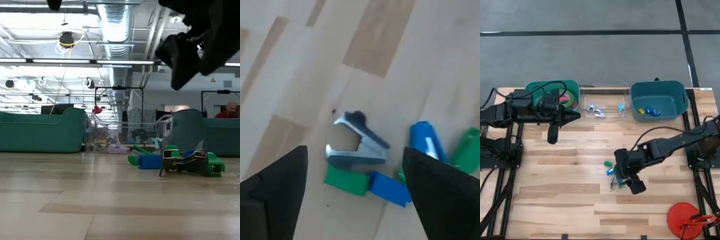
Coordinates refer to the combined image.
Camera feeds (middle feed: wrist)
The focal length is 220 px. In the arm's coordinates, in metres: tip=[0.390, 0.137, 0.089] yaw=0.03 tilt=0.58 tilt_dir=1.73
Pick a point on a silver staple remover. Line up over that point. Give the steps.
Silver staple remover: at (370, 151)
Going straight down, the gripper lands at: (355, 160)
Error right in the image ≈ 0.013 m
Error up in the image ≈ 0.008 m
Image right, in the arm's axes = (cos(yaw), sin(yaw)) = (cos(0.03), sin(0.03)) = (1.000, 0.030)
Image up, in the arm's axes = (-sin(yaw), cos(yaw)) = (-0.030, 1.000)
Move = error right × image right + error up × image up = 0.013 × (1.000, 0.030) + 0.008 × (-0.030, 1.000) = (0.013, 0.008) m
Goal = tip + move = (0.390, 0.137) + (0.013, 0.008) = (0.403, 0.145) m
Length of the move = √(0.013² + 0.008²) = 0.015 m
Lined up to begin with (within 0.02 m)? 0.015 < 0.02, so yes
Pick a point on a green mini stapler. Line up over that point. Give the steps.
Green mini stapler: at (472, 147)
Going straight down, the gripper lands at: (355, 160)
Error right in the image ≈ 0.095 m
Error up in the image ≈ 0.009 m
Image right, in the arm's axes = (cos(yaw), sin(yaw)) = (cos(0.03), sin(0.03)) = (1.000, 0.030)
Image up, in the arm's axes = (-sin(yaw), cos(yaw)) = (-0.030, 1.000)
Move = error right × image right + error up × image up = 0.095 × (1.000, 0.030) + 0.009 × (-0.030, 1.000) = (0.095, 0.012) m
Goal = tip + move = (0.390, 0.137) + (0.095, 0.012) = (0.485, 0.149) m
Length of the move = √(0.095² + 0.012²) = 0.096 m
Lined up to begin with (within 0.02 m)? 0.096 ≥ 0.02, so no
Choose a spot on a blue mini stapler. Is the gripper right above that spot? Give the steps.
Blue mini stapler: at (425, 141)
Going straight down, the gripper lands at: (355, 160)
Error right in the image ≈ 0.059 m
Error up in the image ≈ 0.015 m
Image right, in the arm's axes = (cos(yaw), sin(yaw)) = (cos(0.03), sin(0.03)) = (1.000, 0.030)
Image up, in the arm's axes = (-sin(yaw), cos(yaw)) = (-0.030, 1.000)
Move = error right × image right + error up × image up = 0.059 × (1.000, 0.030) + 0.015 × (-0.030, 1.000) = (0.059, 0.017) m
Goal = tip + move = (0.390, 0.137) + (0.059, 0.017) = (0.449, 0.154) m
Length of the move = √(0.059² + 0.017²) = 0.061 m
Lined up (within 0.02 m)? 0.061 ≥ 0.02, so no
